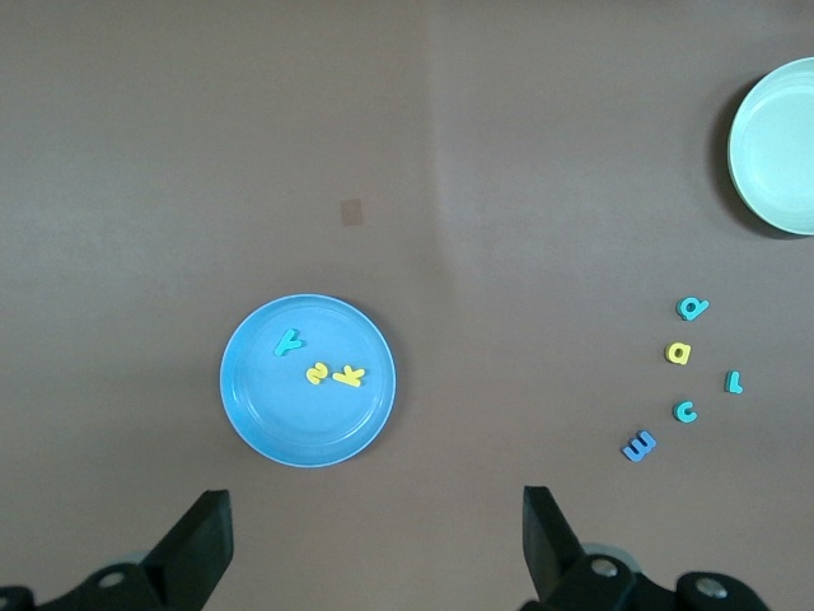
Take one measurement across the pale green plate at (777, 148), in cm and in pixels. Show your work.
True size ~ 16.8 cm
Edge pixels: (770, 71), (770, 224)
Size in the image = 224 - 71 = 153 px
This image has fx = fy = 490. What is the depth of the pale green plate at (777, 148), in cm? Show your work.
Distance = focal length * true size / size in the image = 490 * 16.8 / 153 = 53.8 cm
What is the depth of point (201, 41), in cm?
55.0
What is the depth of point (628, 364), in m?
0.587
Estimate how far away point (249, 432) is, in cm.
56.5
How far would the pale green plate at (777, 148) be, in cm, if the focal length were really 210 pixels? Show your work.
Distance = focal length * true size / size in the image = 210 * 16.8 / 153 = 23.1 cm
